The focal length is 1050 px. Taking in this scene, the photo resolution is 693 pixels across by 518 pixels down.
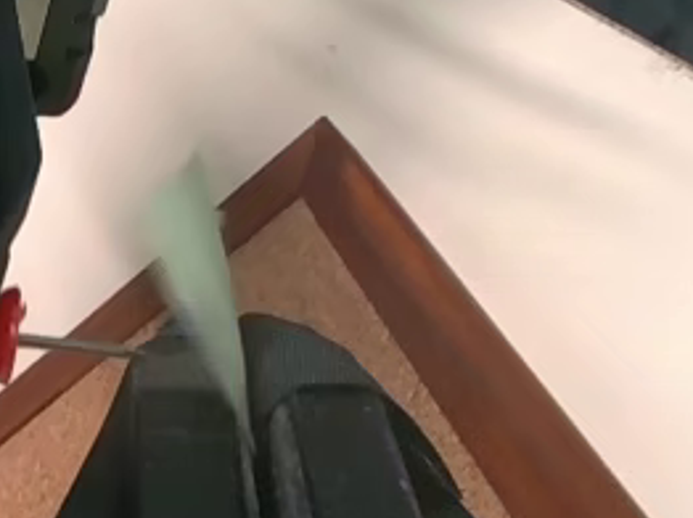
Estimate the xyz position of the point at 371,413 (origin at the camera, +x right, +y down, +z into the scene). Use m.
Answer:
(0.002, 0.011, 0.076)

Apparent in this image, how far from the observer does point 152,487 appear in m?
0.068

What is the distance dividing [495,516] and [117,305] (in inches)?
5.33

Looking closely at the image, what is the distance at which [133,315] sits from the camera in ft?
0.929

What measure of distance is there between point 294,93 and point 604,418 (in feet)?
0.505

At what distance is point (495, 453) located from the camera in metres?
0.198

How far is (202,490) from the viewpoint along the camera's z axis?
69 millimetres

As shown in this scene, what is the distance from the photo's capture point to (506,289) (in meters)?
0.234

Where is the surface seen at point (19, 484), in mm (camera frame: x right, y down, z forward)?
(-88, 62, 272)

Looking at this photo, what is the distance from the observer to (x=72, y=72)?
0.145m

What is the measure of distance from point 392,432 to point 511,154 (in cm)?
18.7

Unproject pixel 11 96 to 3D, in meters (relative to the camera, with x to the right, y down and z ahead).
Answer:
(-0.030, -0.015, 0.091)

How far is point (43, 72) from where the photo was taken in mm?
143

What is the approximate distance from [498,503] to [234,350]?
0.118 m

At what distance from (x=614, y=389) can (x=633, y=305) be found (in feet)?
0.062

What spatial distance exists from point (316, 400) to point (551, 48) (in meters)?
0.209

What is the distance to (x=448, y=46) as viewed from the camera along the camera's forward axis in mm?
291

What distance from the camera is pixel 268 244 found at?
27.0cm
